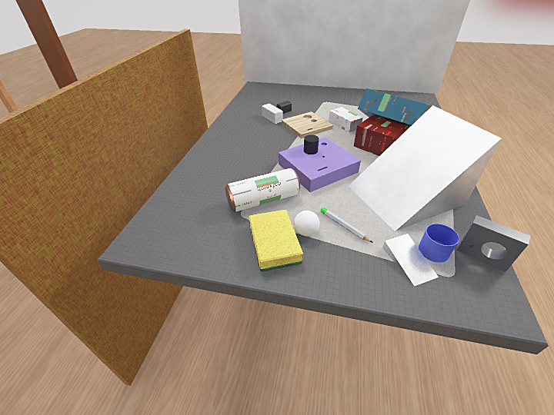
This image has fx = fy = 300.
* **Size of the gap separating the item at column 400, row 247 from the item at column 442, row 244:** 6 mm
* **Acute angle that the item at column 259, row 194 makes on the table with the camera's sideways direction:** 23 degrees
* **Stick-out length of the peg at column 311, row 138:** 31 mm
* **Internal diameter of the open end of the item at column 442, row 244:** 44 mm
